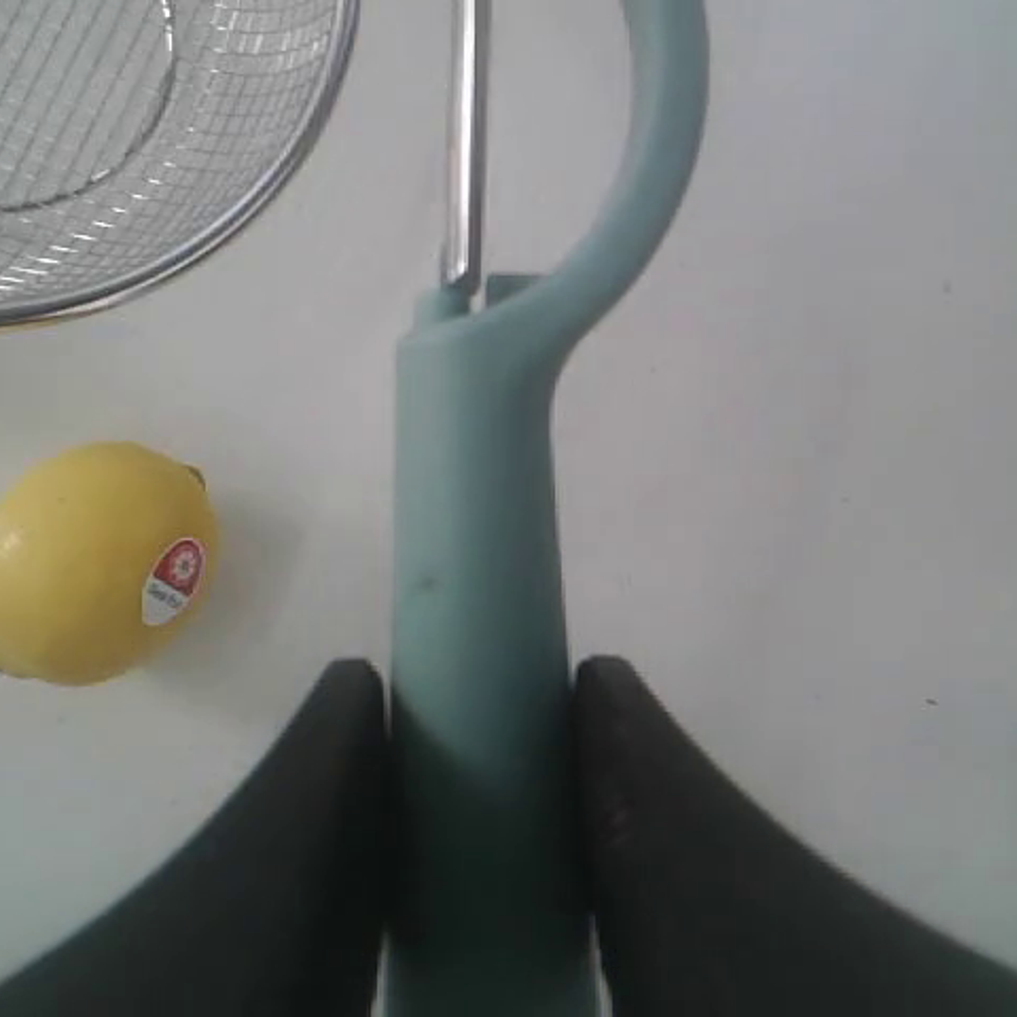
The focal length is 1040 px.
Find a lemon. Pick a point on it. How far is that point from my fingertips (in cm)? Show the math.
Where the fingertips would meet: pixel (475, 756), depth ≈ 12.0 cm
Lemon: pixel (85, 571), depth ≈ 25.3 cm
Ahead = object depth − fingertip depth = 25.3 − 12.0 = 13.3 cm
Right of the fingertips ≈ -9.2 cm
Down from the fingertips ≈ -0.8 cm
Straight-line distance = √(ahead² + right² + down²) = √(13.3² + (-9.2)² + (-0.8)²) = 16.2 cm
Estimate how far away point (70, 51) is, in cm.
31.3
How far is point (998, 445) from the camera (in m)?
0.39
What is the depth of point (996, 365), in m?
0.39
